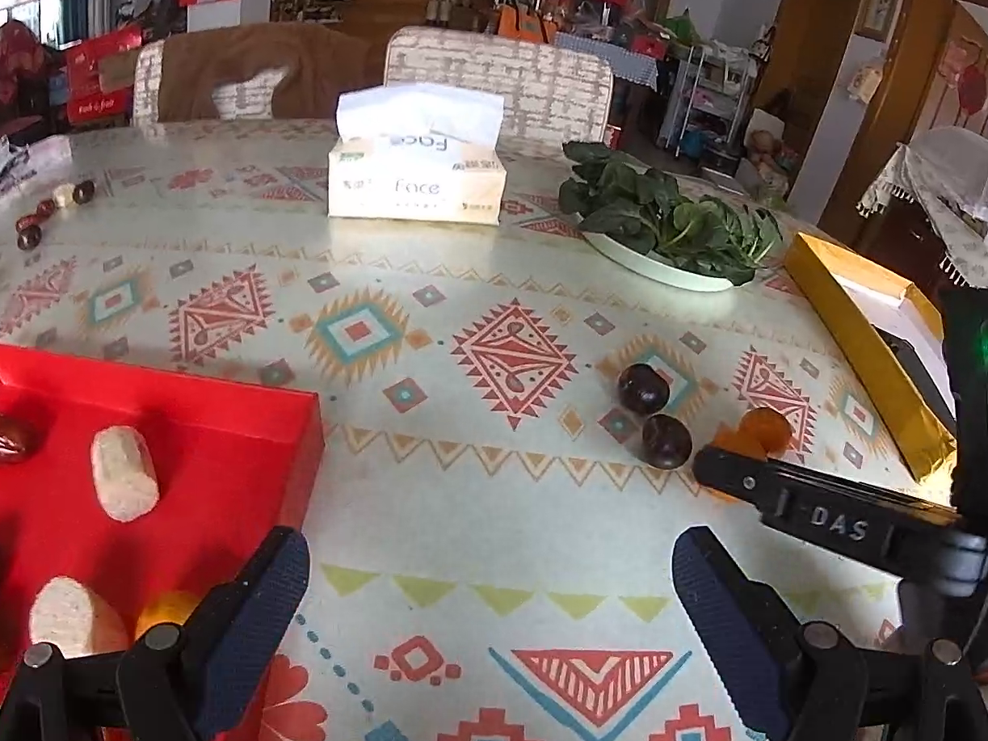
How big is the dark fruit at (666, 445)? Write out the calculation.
Actual size ~ 2.7 cm
Opposite edges: (666, 469), (668, 415)
Size in the image = sqrt((668 - 666)**2 + (469 - 415)**2) = 54 px
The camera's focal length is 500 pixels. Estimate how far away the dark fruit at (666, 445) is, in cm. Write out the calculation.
Distance from the camera = focal length * actual size / size in the image = 500 * 2.7 / 54 = 25.0 cm
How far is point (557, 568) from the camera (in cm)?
19.7
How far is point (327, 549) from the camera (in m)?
0.186
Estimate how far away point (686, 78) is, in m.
3.087
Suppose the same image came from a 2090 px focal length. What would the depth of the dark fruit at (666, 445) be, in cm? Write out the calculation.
Distance from the camera = focal length * actual size / size in the image = 2090 * 2.7 / 54 = 104.5 cm
